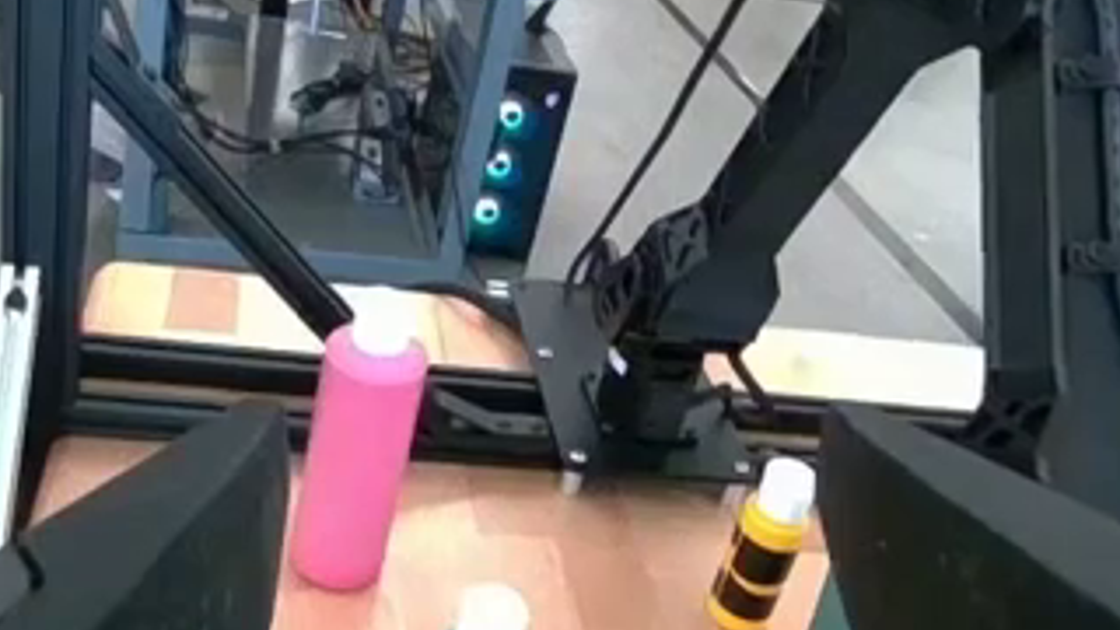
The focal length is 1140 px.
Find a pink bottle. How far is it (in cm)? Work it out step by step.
Position in the image: (376, 358)
Edge pixels: (308, 439), (408, 457)
Apparent span = √((408 − 308)² + (457 − 439)²) = 102 px
True span ≈ 4.8 cm
Depth = focal length × true span / apparent span = 1140 × 4.8 / 102 = 53.6 cm
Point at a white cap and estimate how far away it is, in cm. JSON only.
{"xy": [491, 610], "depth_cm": 45.6}
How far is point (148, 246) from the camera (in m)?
1.986
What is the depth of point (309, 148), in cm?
258.9
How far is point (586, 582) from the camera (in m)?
0.622
